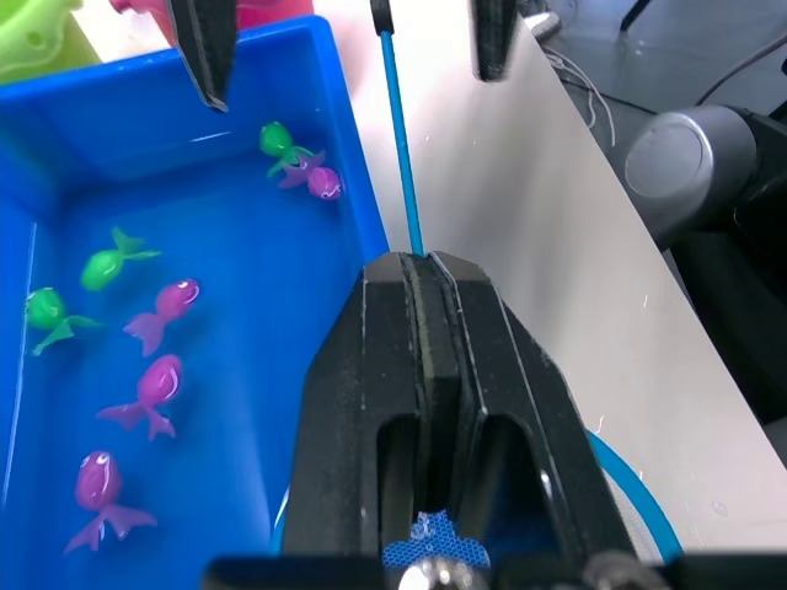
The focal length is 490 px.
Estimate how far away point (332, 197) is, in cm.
27.1
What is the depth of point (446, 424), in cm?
6.2
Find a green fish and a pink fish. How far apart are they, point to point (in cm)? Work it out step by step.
Green fish: pixel (105, 264), depth: about 24.4 cm
Pink fish: pixel (176, 298), depth: about 23.8 cm
Gap in the image plane: about 4.3 cm
Depth gap = 24.4 - 23.8 = 0.6 cm
Total distance = sqrt(gap in the image plane^2 + depth gap^2) = sqrt(4.3^2 + 0.6^2) = 4.3 cm
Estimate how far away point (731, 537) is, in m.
0.193
